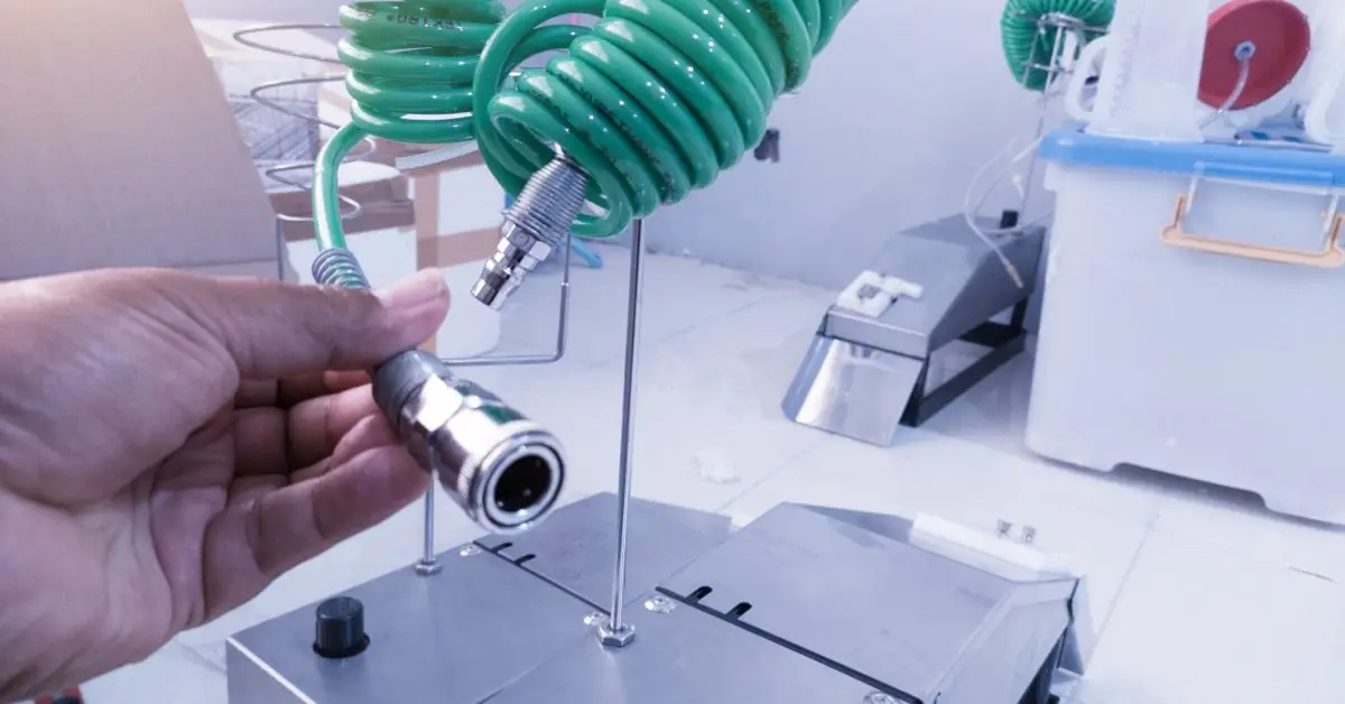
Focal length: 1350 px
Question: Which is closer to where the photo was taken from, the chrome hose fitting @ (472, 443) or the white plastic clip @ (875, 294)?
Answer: the chrome hose fitting

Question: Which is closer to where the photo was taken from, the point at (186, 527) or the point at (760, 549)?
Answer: the point at (186, 527)

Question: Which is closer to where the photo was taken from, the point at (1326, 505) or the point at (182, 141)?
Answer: the point at (182, 141)

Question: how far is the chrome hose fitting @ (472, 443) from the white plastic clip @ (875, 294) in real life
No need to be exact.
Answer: 34 inches

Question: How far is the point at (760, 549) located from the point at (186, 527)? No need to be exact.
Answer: 10 inches

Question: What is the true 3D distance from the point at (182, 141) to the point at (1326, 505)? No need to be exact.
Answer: 33 inches

